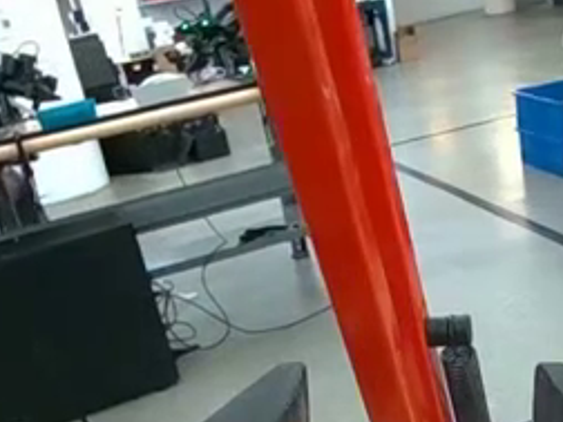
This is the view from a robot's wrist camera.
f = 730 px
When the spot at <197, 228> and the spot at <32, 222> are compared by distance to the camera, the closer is the spot at <32, 222>.
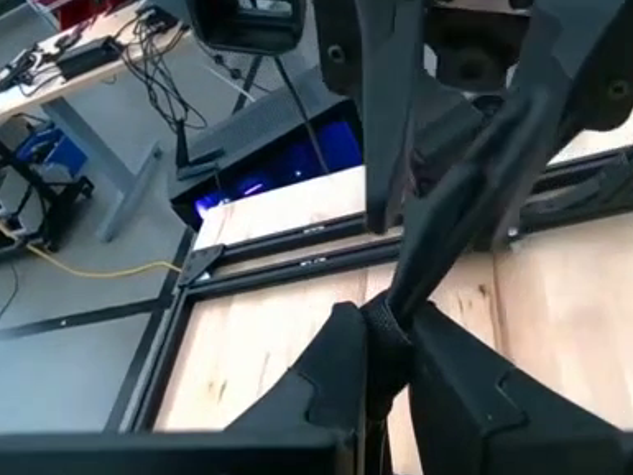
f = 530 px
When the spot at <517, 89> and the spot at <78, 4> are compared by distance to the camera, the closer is the spot at <517, 89>.
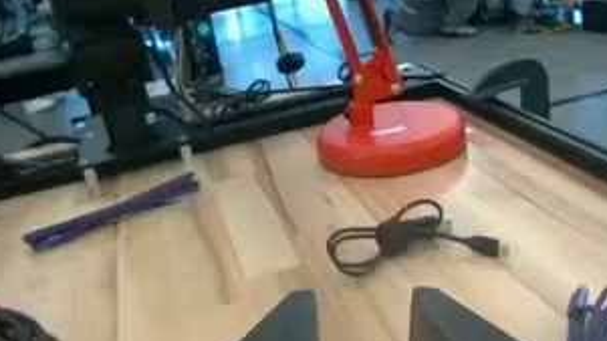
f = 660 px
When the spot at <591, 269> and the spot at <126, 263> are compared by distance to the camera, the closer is the spot at <591, 269>.
